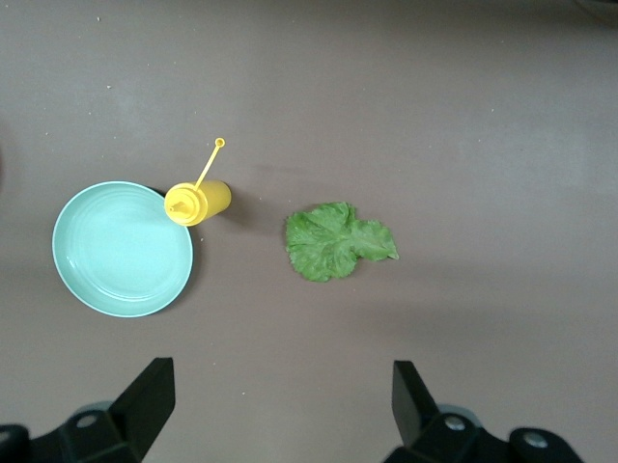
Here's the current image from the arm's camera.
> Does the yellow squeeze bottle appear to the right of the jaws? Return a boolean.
False
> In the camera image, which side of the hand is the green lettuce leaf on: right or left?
Right.
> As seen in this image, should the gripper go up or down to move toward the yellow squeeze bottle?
Up.
